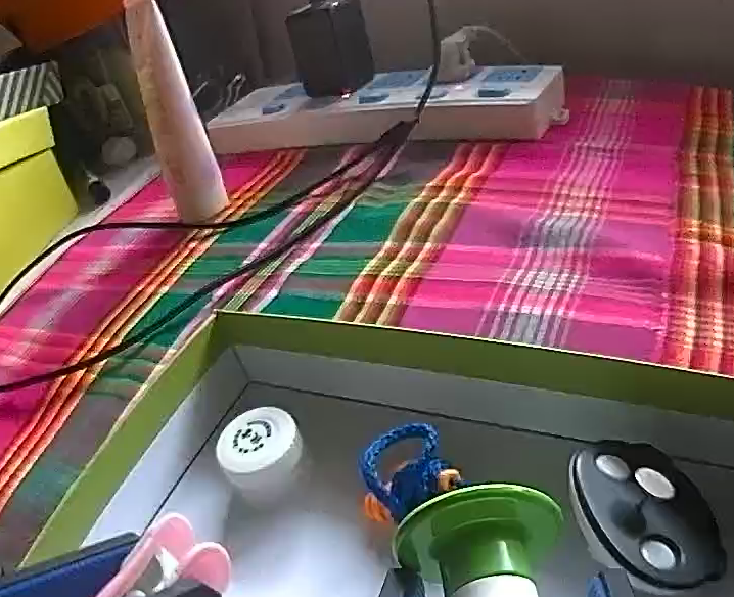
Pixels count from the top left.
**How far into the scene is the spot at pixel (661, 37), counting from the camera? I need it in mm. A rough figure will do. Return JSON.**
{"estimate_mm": 442}

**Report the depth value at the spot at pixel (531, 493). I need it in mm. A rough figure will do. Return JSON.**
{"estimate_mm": 103}

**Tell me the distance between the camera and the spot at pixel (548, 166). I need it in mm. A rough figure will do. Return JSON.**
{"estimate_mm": 321}

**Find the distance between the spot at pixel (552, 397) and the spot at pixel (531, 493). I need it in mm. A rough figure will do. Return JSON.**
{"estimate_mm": 67}

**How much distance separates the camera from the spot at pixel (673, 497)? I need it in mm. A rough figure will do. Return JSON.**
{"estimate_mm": 130}

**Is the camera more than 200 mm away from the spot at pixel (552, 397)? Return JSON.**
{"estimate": false}

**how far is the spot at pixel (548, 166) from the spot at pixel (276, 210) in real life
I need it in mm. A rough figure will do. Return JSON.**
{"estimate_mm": 150}

